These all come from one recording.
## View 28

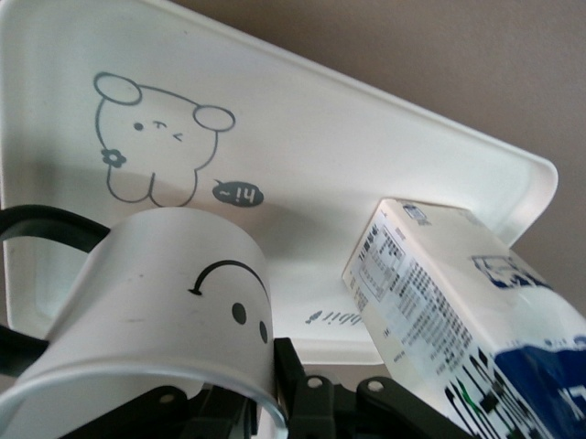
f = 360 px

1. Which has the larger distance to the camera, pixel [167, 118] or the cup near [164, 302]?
Of pixel [167, 118] and the cup near [164, 302], the one farther from the camera is pixel [167, 118].
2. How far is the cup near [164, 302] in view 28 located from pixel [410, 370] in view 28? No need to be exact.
The actual distance between the cup near [164, 302] in view 28 and pixel [410, 370] in view 28 is close to 5 in.
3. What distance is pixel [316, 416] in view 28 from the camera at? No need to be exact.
The camera is separated from pixel [316, 416] in view 28 by 4 in.
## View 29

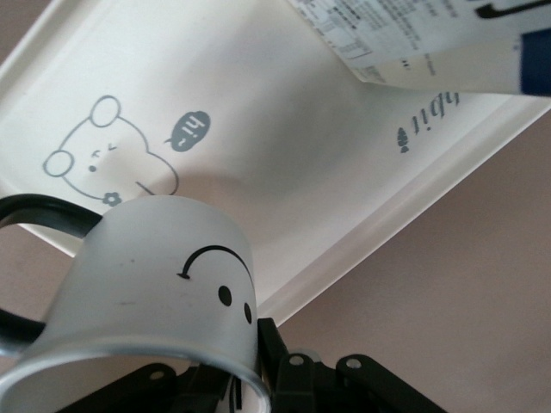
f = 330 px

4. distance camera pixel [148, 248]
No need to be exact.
Pixel [148, 248] has a depth from the camera of 5 in.
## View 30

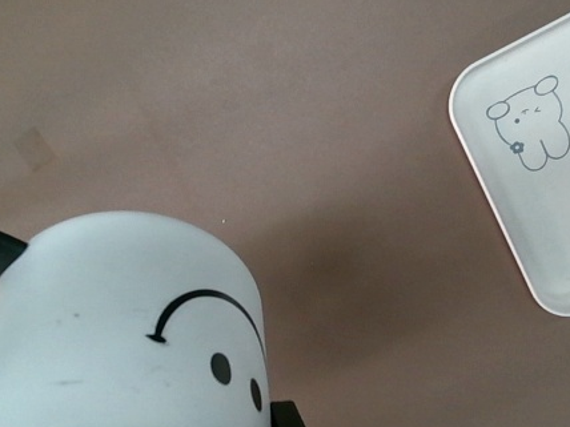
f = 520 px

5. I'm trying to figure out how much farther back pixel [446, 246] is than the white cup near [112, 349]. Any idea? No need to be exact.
Taking the white cup near [112, 349] as the reference, pixel [446, 246] is farther away by 12 in.
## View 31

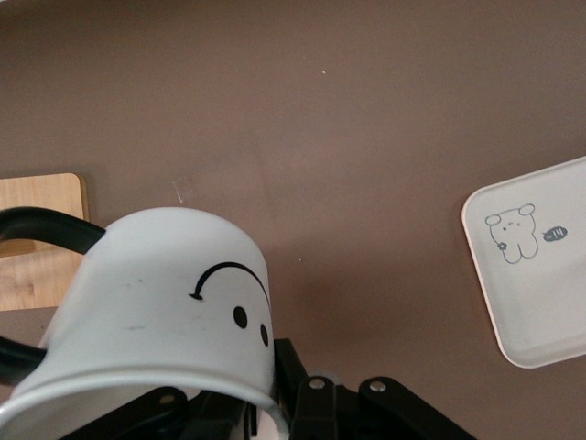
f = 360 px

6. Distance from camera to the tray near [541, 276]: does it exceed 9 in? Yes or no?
Yes.
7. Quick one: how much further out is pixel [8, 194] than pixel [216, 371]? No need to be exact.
Pixel [8, 194] is farther from the camera than pixel [216, 371] by 13 in.
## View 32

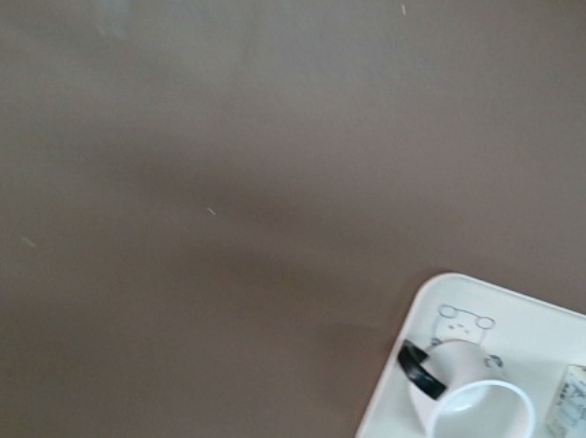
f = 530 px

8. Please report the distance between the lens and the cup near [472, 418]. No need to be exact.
The camera sees the cup near [472, 418] at a depth of 20 in.
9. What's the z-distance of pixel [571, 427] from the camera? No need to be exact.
Pixel [571, 427] sits 19 in from the camera.
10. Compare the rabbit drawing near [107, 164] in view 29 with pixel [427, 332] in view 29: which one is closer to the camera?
The rabbit drawing near [107, 164] in view 29 and pixel [427, 332] in view 29 differ in depth, and the closer of them is the rabbit drawing near [107, 164] in view 29.
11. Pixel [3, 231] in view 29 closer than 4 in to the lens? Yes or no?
No.
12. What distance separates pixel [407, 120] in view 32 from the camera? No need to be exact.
The depth of pixel [407, 120] in view 32 is 17 in.
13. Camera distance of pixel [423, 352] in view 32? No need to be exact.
The estimated depth of pixel [423, 352] in view 32 from the camera is 19 in.
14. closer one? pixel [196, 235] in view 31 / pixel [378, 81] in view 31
Comparing pixel [196, 235] in view 31 with pixel [378, 81] in view 31, the nearer to the camera is pixel [196, 235] in view 31.
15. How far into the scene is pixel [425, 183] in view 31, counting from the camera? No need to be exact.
The camera's distance to pixel [425, 183] in view 31 comes out to 16 in.
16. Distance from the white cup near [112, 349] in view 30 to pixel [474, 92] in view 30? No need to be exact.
The distance separating pixel [474, 92] in view 30 and the white cup near [112, 349] in view 30 is roughly 14 in.
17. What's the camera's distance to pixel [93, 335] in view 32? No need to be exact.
The camera sees pixel [93, 335] in view 32 at a depth of 19 in.
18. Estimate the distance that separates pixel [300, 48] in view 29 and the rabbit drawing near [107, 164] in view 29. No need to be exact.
The real-world distance between pixel [300, 48] in view 29 and the rabbit drawing near [107, 164] in view 29 is approximately 5 in.
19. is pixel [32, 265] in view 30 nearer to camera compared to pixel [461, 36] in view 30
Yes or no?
Yes.
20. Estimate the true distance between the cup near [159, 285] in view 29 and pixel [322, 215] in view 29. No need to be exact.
The Euclidean distance from the cup near [159, 285] in view 29 to pixel [322, 215] in view 29 measures 5 in.
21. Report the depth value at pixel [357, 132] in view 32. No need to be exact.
By my estimate, pixel [357, 132] in view 32 is 17 in from the camera.
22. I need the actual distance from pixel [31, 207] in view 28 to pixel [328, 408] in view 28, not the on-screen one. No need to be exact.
Pixel [31, 207] in view 28 and pixel [328, 408] in view 28 are 5 in apart.
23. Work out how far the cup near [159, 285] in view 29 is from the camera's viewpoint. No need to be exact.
From the lens, the cup near [159, 285] in view 29 is about 5 in away.
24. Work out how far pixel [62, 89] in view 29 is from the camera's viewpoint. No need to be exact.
The estimated depth of pixel [62, 89] in view 29 from the camera is 7 in.
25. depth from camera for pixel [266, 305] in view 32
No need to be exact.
Pixel [266, 305] in view 32 appears at a camera distance of 19 in.
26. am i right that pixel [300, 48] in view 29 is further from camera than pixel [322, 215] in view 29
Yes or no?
No.
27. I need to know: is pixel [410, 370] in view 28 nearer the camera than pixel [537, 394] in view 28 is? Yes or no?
No.
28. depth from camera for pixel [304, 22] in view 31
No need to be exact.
The camera is separated from pixel [304, 22] in view 31 by 16 in.
